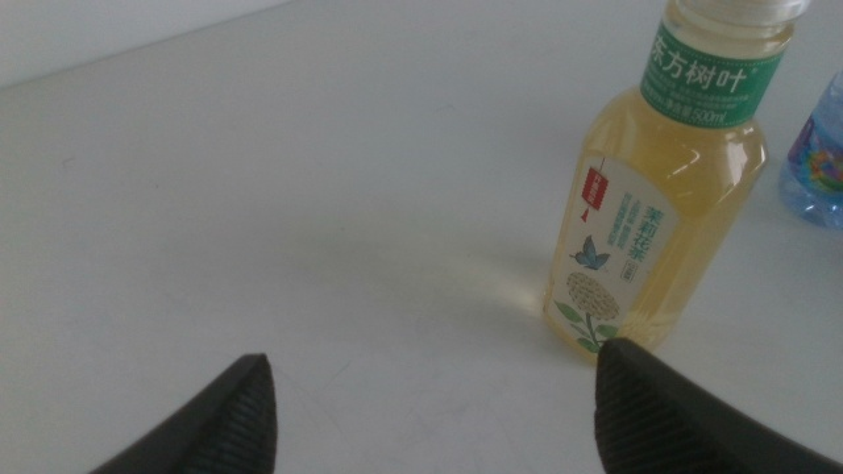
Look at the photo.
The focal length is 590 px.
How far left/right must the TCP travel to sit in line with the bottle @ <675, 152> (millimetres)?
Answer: 82 millimetres to the right
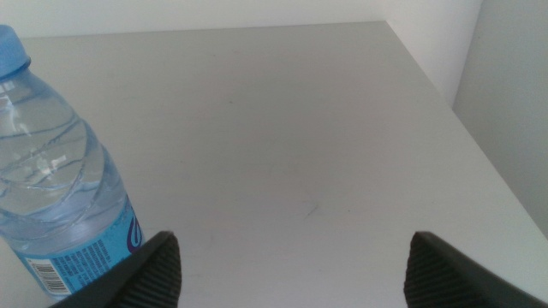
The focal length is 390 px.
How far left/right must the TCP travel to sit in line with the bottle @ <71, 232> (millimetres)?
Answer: 104 millimetres to the left
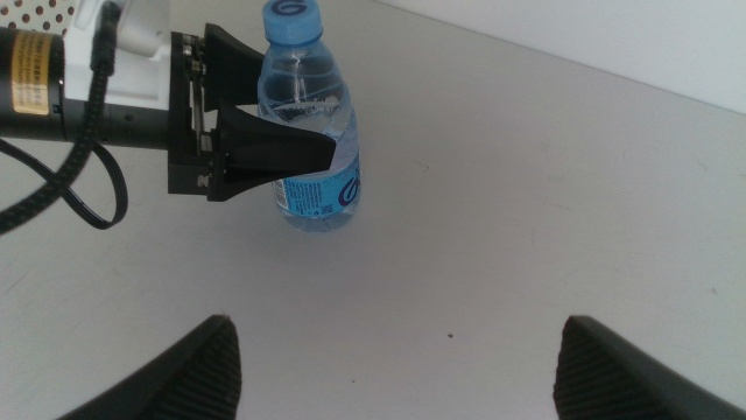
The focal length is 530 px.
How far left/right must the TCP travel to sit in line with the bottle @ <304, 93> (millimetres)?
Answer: 46 millimetres to the left
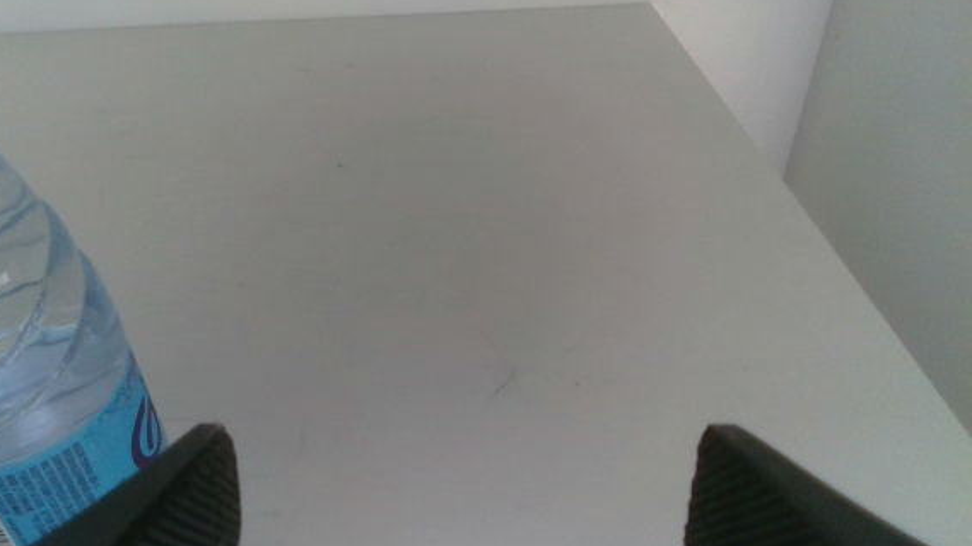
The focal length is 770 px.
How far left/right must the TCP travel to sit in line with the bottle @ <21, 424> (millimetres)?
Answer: 103 millimetres to the left
